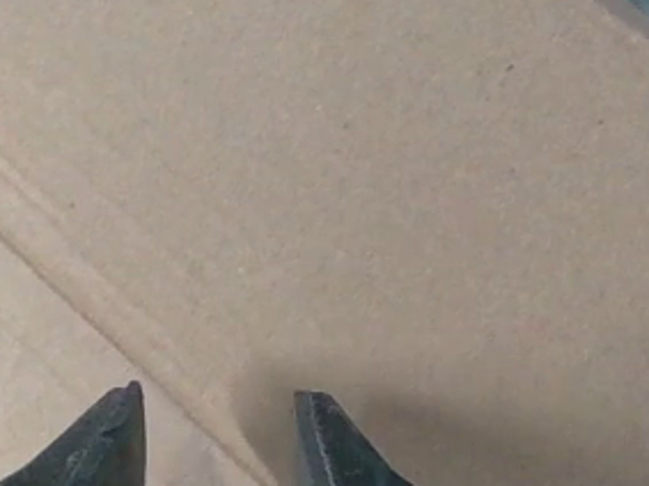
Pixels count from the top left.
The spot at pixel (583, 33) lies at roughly 13.8 centimeters from the camera.
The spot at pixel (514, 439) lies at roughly 14.7 centimeters from the camera.
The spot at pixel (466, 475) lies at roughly 15.0 centimeters from the camera.
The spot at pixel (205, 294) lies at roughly 16.1 centimeters from the camera.
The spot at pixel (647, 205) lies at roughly 13.8 centimeters from the camera.
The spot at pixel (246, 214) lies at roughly 15.7 centimeters from the camera.
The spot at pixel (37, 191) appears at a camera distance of 17.0 centimeters.
